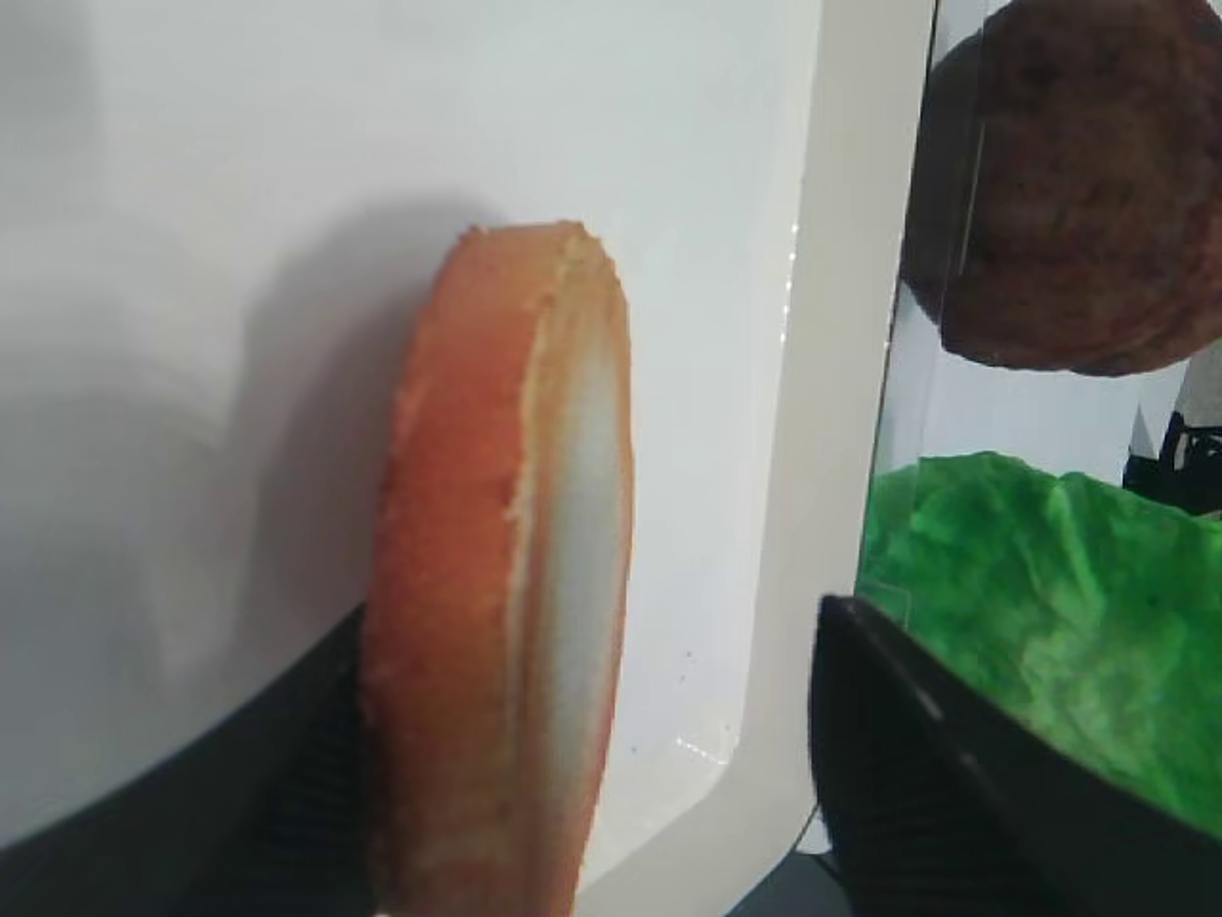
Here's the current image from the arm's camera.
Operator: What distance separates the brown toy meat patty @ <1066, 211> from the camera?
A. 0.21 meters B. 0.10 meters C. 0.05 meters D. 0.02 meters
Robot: A
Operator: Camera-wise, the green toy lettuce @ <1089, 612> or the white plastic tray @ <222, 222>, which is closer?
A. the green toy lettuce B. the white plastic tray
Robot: B
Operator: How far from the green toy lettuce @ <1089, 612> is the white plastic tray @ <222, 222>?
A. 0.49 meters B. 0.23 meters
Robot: B
